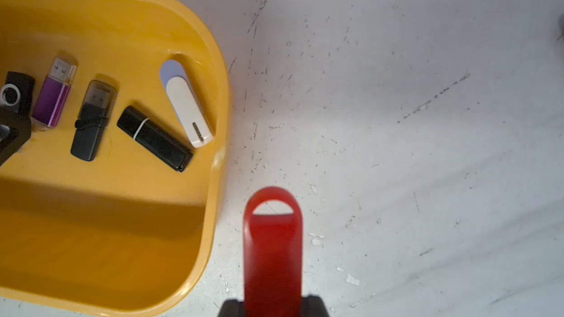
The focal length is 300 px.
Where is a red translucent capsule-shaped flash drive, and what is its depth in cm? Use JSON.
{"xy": [267, 287], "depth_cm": 8.3}
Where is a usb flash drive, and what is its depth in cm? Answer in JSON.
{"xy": [92, 118], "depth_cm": 21.9}
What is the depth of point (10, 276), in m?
0.179
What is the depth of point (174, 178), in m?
0.225
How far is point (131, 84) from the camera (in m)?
0.225
